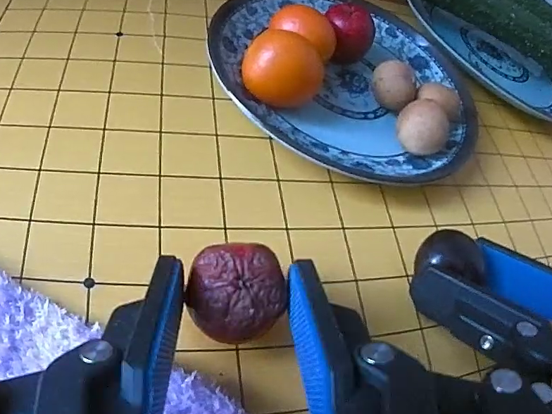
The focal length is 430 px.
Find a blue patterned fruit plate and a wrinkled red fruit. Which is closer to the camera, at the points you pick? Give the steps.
Blue patterned fruit plate: at (341, 131), depth ≈ 19.3 cm
Wrinkled red fruit: at (235, 283), depth ≈ 11.2 cm
Compare the depths: 11.2 < 19.3
Closer: wrinkled red fruit
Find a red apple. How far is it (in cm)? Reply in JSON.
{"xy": [353, 22], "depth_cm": 20.8}
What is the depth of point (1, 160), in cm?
15.4
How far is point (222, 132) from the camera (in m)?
0.185
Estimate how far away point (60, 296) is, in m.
0.127
